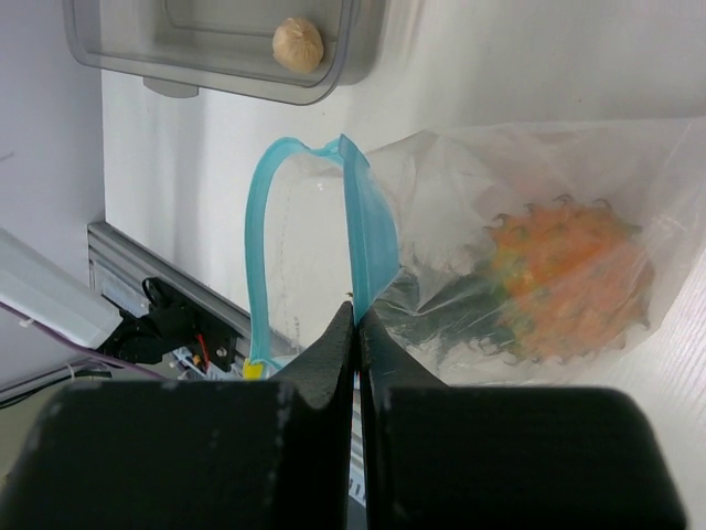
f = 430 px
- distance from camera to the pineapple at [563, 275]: 30.2 cm
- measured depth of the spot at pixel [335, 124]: 43.0 cm
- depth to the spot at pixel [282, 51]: 39.8 cm
